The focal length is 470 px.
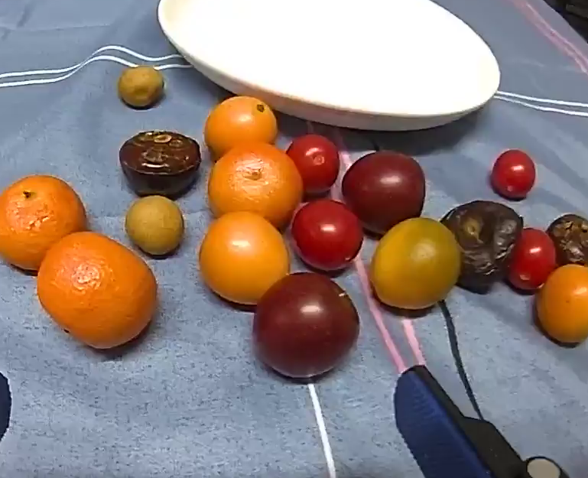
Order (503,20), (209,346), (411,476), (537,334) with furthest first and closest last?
(503,20) > (537,334) > (209,346) > (411,476)

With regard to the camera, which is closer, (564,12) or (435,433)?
(435,433)

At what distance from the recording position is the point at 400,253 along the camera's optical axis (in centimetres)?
19.1

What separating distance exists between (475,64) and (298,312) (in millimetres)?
278

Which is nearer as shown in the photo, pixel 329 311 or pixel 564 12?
pixel 329 311

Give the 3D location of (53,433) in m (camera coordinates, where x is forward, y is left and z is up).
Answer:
(0.144, 0.085, -0.072)

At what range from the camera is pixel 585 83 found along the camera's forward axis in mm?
399

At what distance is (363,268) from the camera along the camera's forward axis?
0.22 metres

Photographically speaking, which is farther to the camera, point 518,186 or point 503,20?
point 503,20

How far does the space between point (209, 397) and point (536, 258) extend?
0.543 feet

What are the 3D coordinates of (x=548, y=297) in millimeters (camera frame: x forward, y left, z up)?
(202, -124, -27)

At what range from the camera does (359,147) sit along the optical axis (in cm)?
26.9

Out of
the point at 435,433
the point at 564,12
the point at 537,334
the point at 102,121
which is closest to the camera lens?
the point at 435,433

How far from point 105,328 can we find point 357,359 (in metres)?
0.10

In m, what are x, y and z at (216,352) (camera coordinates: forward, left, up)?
(0.179, 0.029, -0.044)

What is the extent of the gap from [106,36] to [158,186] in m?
0.19

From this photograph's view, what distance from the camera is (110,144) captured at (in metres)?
0.24

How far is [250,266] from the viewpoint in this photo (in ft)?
0.59

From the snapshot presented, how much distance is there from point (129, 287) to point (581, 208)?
11.19 inches

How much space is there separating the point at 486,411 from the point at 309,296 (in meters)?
0.10

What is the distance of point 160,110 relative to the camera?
272 mm

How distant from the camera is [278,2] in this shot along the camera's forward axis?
1.252ft

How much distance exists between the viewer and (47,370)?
0.16 meters
